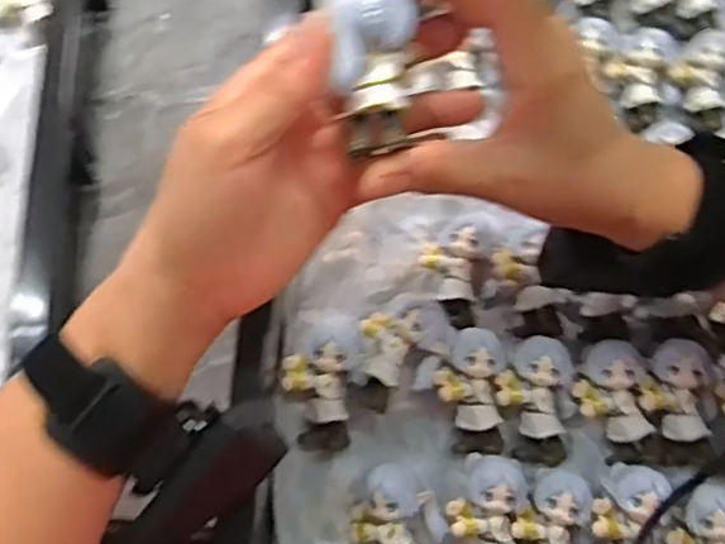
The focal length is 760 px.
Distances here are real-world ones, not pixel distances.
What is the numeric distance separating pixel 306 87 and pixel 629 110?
0.859ft

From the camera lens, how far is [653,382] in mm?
384

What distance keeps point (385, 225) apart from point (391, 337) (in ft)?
0.24

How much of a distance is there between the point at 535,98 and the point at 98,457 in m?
0.20

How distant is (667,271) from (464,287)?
10.3 cm

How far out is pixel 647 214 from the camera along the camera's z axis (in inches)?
11.95

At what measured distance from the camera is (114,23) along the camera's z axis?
1.540ft

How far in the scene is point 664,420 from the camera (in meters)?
0.38

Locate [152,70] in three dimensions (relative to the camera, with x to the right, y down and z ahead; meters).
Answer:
(-0.134, -0.128, 0.469)

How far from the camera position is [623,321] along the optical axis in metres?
0.40

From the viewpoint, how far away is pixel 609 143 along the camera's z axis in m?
0.30

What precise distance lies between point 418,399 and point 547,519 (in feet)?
0.27

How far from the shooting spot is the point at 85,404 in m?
0.26

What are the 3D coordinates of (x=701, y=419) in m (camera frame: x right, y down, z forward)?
(0.163, 0.071, 0.375)

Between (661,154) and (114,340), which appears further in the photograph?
(661,154)

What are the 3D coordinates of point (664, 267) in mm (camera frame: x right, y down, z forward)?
(128, -2, 328)

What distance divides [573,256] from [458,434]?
107mm

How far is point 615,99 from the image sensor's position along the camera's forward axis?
0.45 metres

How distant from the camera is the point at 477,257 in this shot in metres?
0.40
